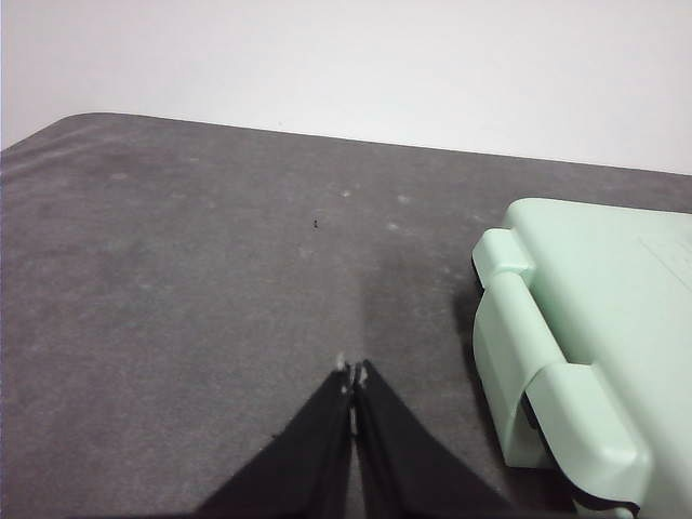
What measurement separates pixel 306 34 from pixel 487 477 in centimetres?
56.7

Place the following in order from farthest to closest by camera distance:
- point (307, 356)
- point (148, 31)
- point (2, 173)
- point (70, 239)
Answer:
point (148, 31) > point (2, 173) > point (70, 239) > point (307, 356)

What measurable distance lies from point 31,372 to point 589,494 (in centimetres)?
28.0

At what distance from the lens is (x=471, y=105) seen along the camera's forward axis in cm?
67.4

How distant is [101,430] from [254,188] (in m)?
0.315

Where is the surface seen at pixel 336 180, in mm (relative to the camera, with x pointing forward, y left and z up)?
(562, 20, 92)

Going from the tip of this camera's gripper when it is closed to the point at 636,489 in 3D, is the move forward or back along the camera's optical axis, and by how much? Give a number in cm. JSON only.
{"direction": "forward", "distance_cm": 4.9}

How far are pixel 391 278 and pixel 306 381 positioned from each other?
13.4 cm

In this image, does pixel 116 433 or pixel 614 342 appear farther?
pixel 116 433

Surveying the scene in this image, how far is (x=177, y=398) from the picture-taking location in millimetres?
268

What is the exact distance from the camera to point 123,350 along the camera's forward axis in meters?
0.294

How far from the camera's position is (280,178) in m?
0.546

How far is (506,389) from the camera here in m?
0.240

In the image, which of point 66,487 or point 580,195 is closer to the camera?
point 66,487

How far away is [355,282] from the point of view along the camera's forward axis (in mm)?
383

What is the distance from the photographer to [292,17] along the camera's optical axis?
62.0cm

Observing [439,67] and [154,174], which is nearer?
[154,174]

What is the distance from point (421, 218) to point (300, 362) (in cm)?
24.3

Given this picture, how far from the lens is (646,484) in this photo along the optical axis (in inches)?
6.70

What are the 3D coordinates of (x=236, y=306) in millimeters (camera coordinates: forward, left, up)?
(341, 82, -32)

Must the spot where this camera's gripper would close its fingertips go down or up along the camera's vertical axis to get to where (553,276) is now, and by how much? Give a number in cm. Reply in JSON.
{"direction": "up", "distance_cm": 2.1}

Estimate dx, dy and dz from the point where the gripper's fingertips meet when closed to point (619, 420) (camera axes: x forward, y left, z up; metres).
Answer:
(0.060, -0.097, -0.030)

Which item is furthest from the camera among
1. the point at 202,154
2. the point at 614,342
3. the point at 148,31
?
the point at 148,31

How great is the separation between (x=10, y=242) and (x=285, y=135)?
384 millimetres

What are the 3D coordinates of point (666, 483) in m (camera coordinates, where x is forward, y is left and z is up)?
(0.163, -0.104, -0.074)

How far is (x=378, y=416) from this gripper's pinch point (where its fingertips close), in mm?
32

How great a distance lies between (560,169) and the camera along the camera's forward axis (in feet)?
2.238
